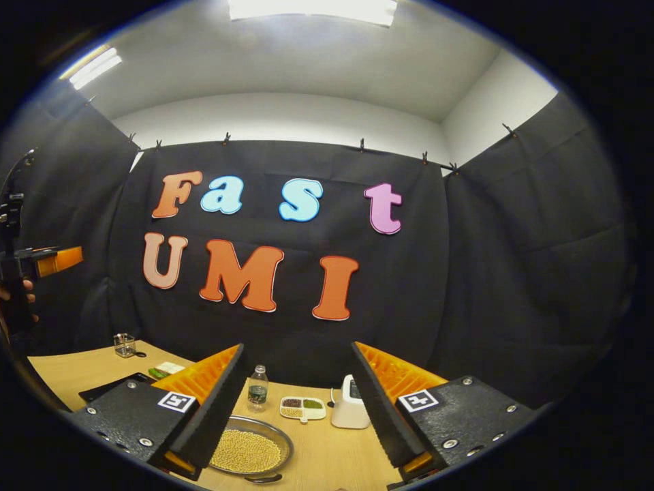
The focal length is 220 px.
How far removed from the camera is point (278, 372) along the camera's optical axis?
71.6 centimetres

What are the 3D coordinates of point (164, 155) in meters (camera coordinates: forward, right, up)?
(0.833, -0.786, 0.557)

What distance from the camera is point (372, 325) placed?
0.78m

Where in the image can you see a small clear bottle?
[258, 387]

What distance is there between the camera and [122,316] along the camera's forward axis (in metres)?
0.69

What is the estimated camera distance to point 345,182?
33.72 inches

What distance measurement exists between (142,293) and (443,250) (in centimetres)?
130.6

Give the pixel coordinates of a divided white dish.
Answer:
(302, 407)

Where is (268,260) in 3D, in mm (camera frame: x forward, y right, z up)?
(771, -203, -59)

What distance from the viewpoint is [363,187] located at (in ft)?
2.83

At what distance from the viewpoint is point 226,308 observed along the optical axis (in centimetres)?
73.9

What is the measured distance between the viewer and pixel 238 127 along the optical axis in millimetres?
1224

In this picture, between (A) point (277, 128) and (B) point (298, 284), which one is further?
(A) point (277, 128)

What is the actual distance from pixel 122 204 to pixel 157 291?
1.870 ft

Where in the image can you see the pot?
(248, 451)

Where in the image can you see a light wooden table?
(331,457)

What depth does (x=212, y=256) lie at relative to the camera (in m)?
0.76

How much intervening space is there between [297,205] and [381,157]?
0.45 meters

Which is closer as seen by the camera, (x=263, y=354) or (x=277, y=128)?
(x=263, y=354)

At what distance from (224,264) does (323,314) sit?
414 millimetres
